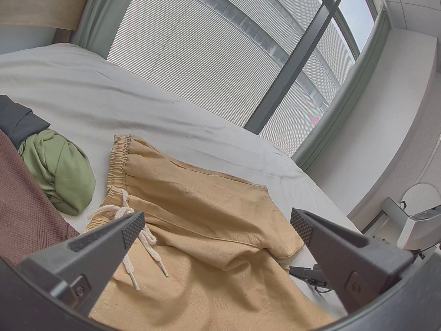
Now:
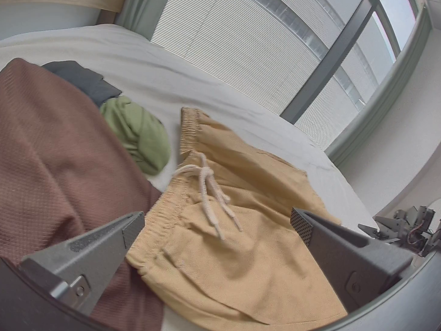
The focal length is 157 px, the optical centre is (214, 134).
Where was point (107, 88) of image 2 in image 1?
[30, 124]
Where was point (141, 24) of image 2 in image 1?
[96, 42]
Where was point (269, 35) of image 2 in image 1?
[228, 48]
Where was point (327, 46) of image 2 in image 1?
[289, 54]
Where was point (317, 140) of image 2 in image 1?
[285, 147]
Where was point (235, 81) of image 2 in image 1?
[195, 95]
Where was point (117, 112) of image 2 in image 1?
[35, 151]
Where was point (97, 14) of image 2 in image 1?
[52, 33]
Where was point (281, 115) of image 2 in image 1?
[245, 126]
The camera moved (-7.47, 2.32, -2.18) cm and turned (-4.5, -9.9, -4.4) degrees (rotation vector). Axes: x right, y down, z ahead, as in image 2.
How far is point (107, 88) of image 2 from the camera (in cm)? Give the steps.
Match in image 1: (30, 124)
Lens distortion: too large to triangulate
Depth by eye ≈ 20.2 cm
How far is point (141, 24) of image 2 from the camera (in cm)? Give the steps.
Match in image 1: (96, 42)
Lens distortion: too large to triangulate
Depth by eye ≈ 80.8 cm
